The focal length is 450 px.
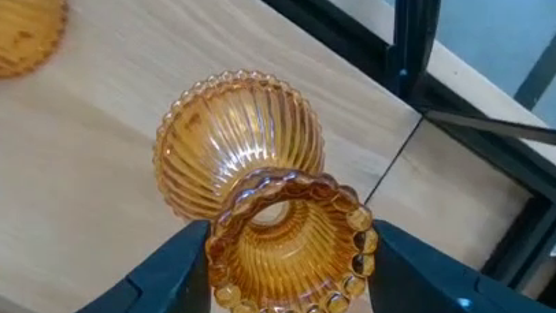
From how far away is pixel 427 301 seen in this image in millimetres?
75

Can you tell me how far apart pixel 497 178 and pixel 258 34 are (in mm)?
196

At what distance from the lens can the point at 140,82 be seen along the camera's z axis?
0.210 m

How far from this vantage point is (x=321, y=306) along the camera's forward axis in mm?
99

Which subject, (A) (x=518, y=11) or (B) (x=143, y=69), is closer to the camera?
(B) (x=143, y=69)

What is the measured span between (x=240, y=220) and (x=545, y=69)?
1.264 m

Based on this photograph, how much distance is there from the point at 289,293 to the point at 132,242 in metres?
0.143

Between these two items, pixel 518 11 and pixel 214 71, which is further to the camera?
pixel 518 11

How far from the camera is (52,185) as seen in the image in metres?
0.210

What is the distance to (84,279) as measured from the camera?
0.221m

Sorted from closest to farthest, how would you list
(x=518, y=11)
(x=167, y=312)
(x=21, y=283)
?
(x=167, y=312)
(x=21, y=283)
(x=518, y=11)

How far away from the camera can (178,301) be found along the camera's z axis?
0.228 ft

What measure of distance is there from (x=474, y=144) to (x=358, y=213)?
0.698 ft

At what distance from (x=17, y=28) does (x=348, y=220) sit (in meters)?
0.166

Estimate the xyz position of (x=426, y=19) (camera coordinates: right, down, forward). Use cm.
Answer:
(7.5, -7.0, 23.2)

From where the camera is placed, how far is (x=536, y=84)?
114.3cm

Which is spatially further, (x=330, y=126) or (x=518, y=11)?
(x=518, y=11)

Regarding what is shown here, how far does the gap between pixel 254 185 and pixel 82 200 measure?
5.82 inches

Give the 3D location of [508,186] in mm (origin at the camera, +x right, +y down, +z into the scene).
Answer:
(156, 21, 310)

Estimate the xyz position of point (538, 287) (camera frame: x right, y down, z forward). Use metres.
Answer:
(0.183, 0.093, 0.320)

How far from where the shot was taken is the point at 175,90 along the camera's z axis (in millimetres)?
213

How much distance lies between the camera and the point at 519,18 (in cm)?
114.6

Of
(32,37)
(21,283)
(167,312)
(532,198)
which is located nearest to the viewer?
(167,312)
